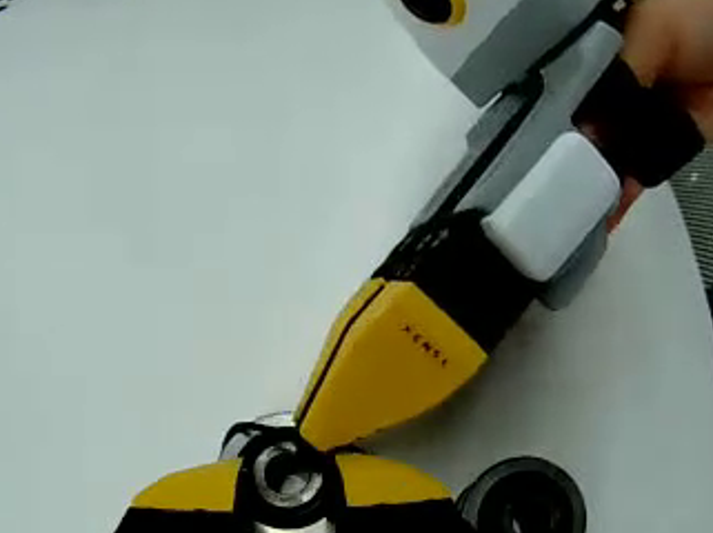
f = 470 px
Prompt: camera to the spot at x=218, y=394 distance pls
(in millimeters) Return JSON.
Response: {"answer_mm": 158}

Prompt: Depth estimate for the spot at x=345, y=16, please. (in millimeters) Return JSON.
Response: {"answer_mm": 416}

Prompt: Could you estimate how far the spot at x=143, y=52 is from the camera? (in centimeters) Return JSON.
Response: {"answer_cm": 35}

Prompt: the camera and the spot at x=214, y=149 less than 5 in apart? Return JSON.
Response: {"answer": false}

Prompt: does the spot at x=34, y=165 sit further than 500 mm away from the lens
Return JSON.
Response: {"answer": false}

